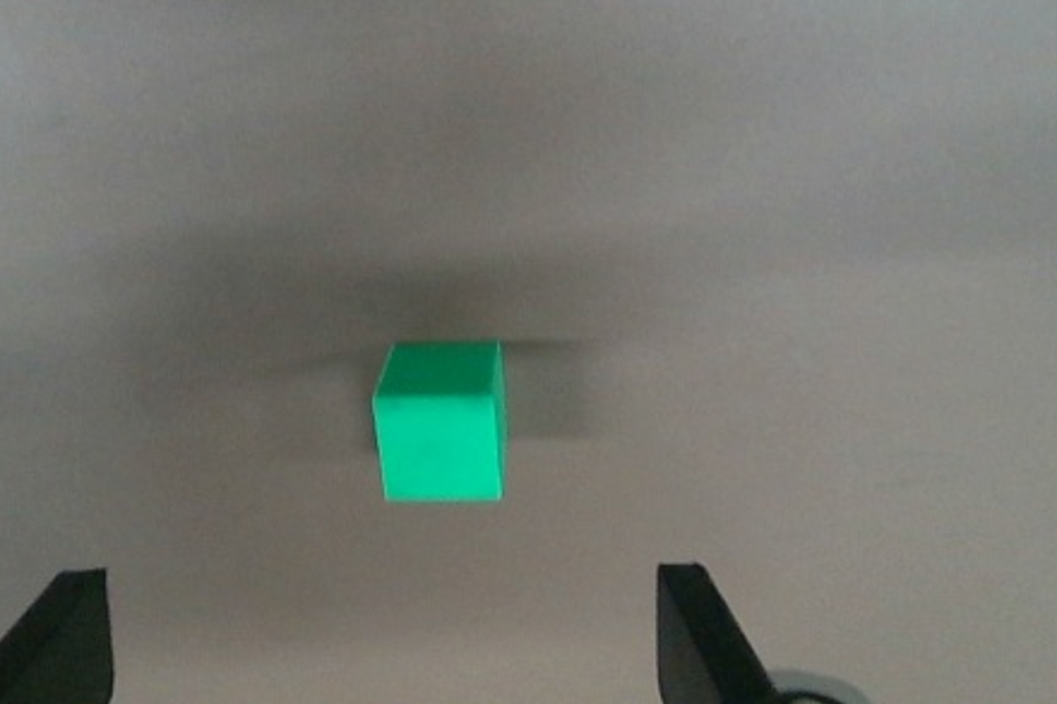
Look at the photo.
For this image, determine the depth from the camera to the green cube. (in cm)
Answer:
26.6
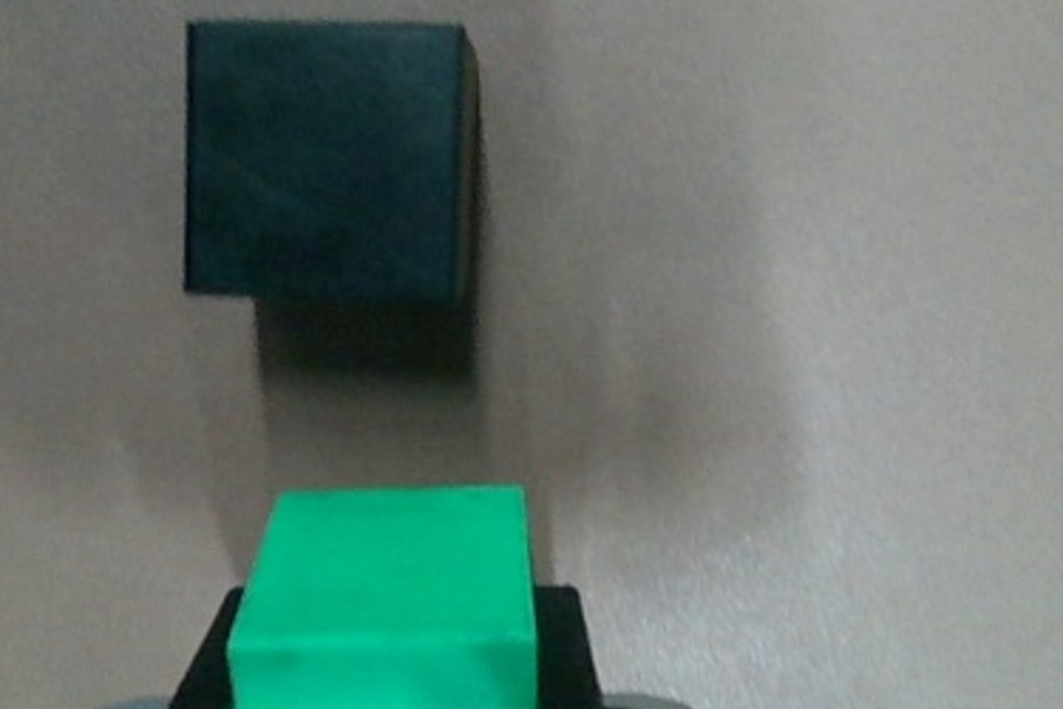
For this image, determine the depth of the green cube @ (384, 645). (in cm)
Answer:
12.1
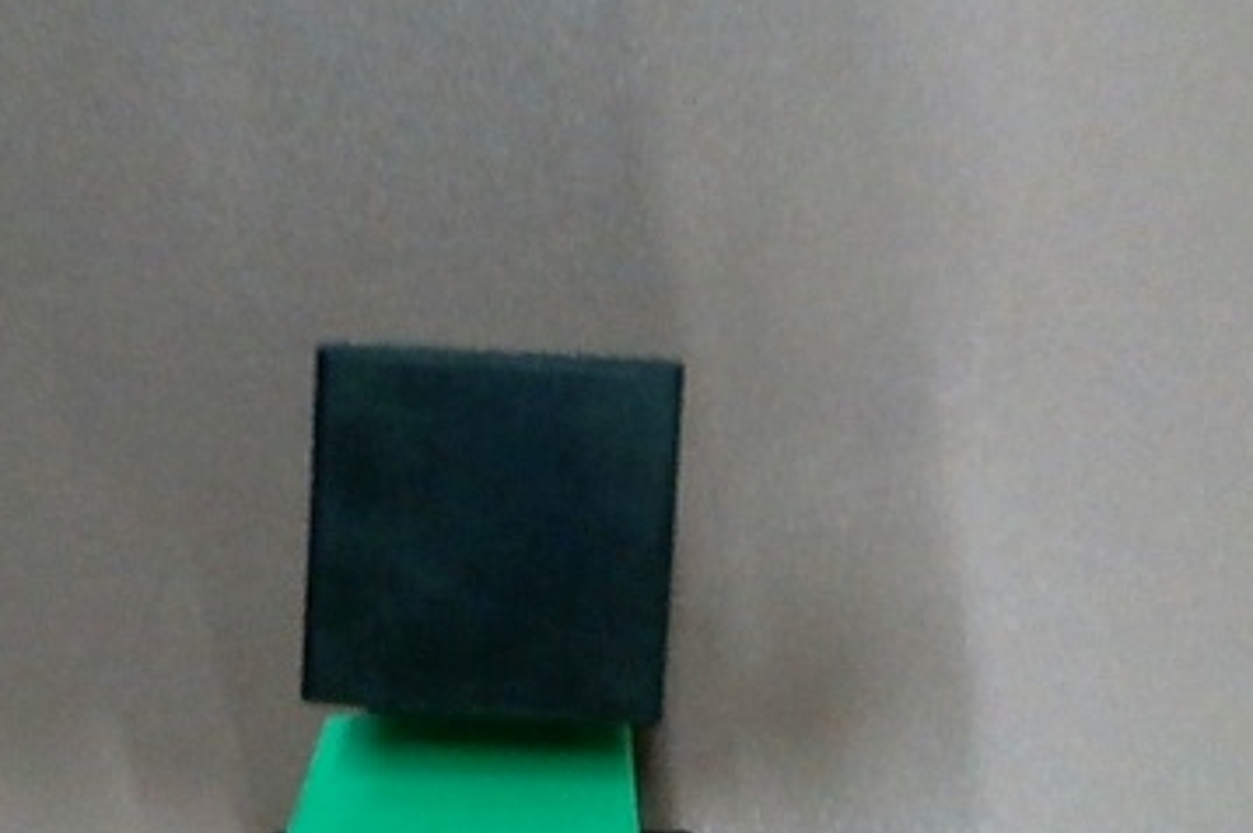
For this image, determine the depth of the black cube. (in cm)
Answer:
12.6
